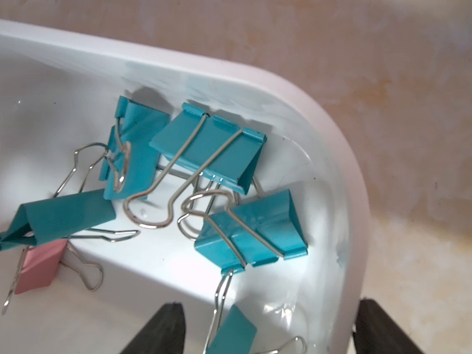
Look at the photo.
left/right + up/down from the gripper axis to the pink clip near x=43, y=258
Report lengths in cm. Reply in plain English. To line the gripper up with the pink clip near x=43, y=258 in its own frame, it should move 15.2 cm left and 4.9 cm down.
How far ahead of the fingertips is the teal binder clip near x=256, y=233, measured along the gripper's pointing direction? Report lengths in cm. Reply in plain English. The along-axis distance from the fingertips to the teal binder clip near x=256, y=233 works out to 5.3 cm.
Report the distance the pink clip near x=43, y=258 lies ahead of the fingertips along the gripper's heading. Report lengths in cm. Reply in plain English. To be level with the pink clip near x=43, y=258, the gripper must still advance 8.0 cm.
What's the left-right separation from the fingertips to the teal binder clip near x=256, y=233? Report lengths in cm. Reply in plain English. The lateral shift required before the jaws line up with the teal binder clip near x=256, y=233 is 0.4 cm left.
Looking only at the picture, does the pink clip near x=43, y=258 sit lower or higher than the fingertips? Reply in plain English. In the picture, the pink clip near x=43, y=258 appears higher than the fingertips.
